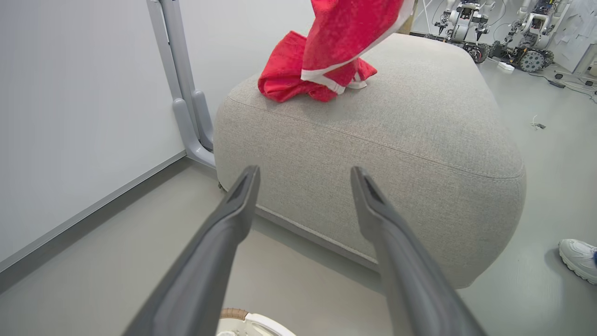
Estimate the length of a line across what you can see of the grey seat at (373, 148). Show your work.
True size ≈ 51.2 cm
Endpoints: (216, 113), (526, 182)
Size in pixels = √((526 - 216)² + (182 - 113)²) = 318 px
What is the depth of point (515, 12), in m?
2.098
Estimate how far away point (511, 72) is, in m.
2.072
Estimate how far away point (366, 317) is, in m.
0.435
